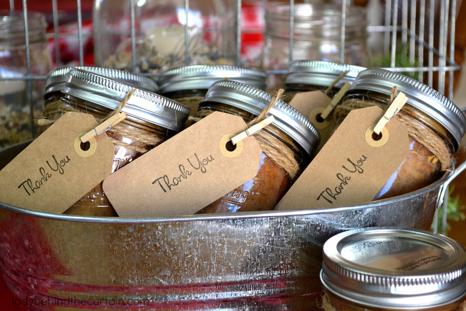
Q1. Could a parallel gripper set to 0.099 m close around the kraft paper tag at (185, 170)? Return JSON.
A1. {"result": true}

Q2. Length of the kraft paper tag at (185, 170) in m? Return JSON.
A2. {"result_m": 0.091}

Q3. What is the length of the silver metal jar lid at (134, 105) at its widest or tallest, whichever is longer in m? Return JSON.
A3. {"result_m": 0.073}

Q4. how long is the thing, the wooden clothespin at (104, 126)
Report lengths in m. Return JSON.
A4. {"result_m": 0.030}

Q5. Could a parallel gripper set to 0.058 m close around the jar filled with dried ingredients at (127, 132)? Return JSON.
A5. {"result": false}

